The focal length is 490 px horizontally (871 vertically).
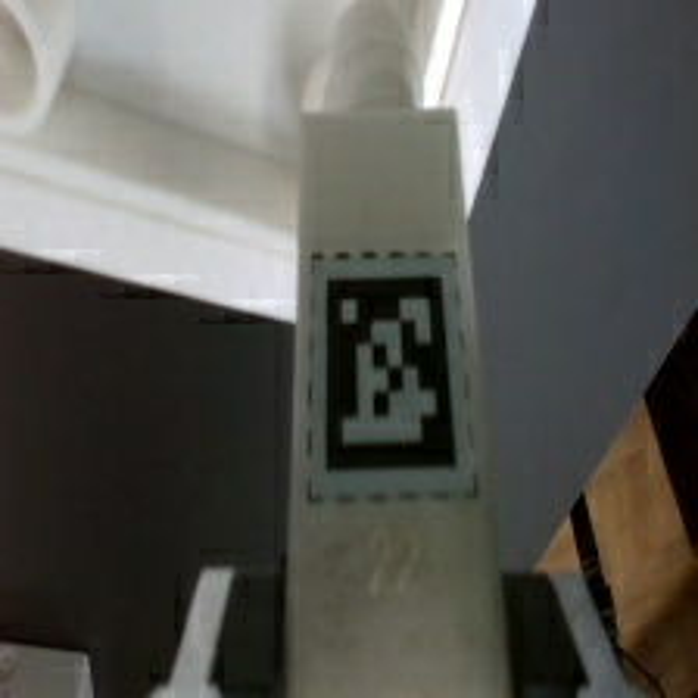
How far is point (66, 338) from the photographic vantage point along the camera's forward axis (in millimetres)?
244

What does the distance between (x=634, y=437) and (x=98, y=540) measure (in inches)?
55.04

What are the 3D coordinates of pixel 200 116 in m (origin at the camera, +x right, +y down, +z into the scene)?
(-0.061, -0.051, 0.196)

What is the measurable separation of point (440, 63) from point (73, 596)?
332 mm

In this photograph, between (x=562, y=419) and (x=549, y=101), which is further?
(x=562, y=419)

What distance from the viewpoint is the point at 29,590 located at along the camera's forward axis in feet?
1.13

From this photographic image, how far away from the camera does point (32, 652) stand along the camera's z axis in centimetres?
37.2

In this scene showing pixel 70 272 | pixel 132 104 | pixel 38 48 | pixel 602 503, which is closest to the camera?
pixel 38 48

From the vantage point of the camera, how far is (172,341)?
0.25m

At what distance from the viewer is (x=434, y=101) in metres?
0.17

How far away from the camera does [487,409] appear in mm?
284

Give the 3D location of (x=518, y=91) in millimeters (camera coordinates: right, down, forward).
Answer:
(66, -57, 199)

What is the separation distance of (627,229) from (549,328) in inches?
1.77

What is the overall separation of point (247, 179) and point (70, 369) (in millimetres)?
123

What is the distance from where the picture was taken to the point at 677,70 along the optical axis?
0.20 metres

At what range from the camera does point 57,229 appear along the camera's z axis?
0.18 metres

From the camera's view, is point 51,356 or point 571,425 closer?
point 51,356

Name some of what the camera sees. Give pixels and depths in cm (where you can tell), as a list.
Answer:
- leg (387,344)
- panel (157,157): 19.4 cm
